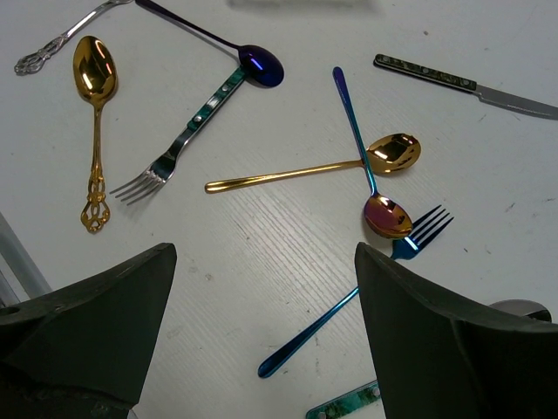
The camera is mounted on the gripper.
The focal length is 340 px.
Give me the range from the camera to the point at <139, 103>.
13.9 inches
Does the point at <403, 87> appear closer to the camera than the point at <528, 265> in this picture? (yes/no)
no
I'd like to know the distance between the point at <421, 213> and the point at <139, 103>.
12.0 inches
The point at <251, 147> — depth?
13.4 inches
Nearer to camera: the point at <452, 73>, or the point at <421, 213>?
the point at <421, 213>
